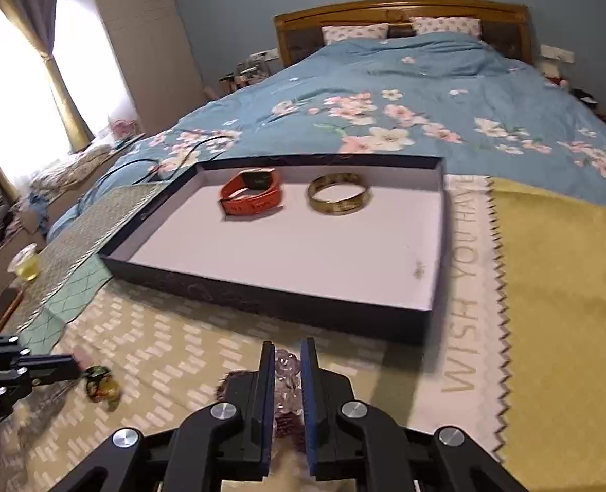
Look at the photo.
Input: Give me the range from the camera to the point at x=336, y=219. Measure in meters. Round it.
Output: 0.28 m
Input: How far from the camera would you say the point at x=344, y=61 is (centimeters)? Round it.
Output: 153 cm
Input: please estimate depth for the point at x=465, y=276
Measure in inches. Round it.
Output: 8 in
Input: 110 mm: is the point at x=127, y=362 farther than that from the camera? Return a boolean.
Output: true
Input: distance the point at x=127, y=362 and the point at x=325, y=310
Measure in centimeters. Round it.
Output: 15 cm
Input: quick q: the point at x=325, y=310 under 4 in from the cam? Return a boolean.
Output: false
